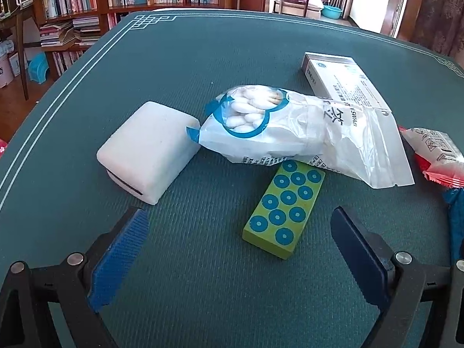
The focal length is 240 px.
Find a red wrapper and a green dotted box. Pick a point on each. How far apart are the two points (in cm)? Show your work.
Red wrapper: at (440, 161), depth ≈ 13.6 cm
Green dotted box: at (274, 227), depth ≈ 12.0 cm
Gap across the image ≈ 13.9 cm
Depth gap = 13.6 - 12.0 = 1.6 cm
Total distance = sqrt(gap across the image^2 + depth gap^2) = sqrt(13.9^2 + 1.6^2) = 14.0 cm
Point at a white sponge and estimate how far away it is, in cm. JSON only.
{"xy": [147, 152], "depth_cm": 13.3}
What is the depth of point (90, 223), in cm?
12.4
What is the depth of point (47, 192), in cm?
13.3
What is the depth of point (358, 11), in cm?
309.9
